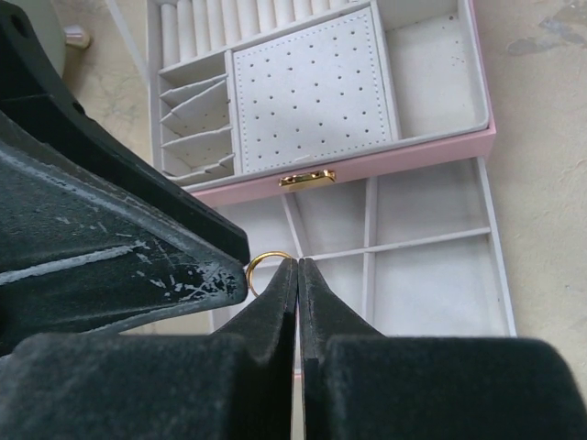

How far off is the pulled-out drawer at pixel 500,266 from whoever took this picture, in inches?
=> roughly 10 inches
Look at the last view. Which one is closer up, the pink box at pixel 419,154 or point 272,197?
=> the pink box at pixel 419,154
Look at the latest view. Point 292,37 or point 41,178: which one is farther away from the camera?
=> point 292,37
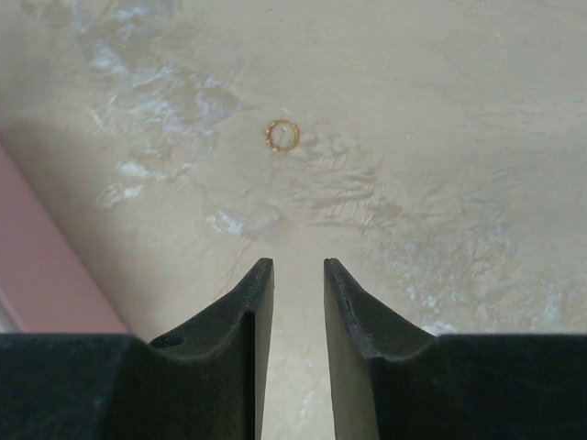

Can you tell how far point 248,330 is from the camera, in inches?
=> roughly 3 inches
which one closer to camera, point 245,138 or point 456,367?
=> point 456,367
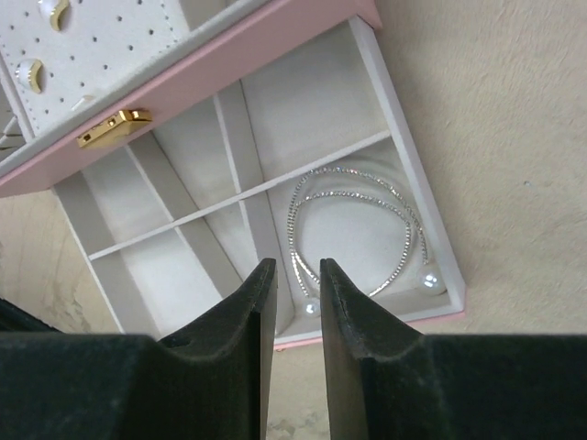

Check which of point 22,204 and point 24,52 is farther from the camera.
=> point 22,204
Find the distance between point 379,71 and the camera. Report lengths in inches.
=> roughly 6 inches
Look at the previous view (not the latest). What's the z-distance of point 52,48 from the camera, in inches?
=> roughly 10 inches
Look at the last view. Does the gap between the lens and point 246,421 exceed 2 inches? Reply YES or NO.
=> YES
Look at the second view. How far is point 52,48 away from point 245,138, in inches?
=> roughly 5 inches
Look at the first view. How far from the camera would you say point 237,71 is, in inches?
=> roughly 11 inches
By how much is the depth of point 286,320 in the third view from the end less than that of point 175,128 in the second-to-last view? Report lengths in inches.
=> 7 inches
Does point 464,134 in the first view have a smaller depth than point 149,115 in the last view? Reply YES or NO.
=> NO
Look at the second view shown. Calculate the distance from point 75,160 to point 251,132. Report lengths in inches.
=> roughly 5 inches
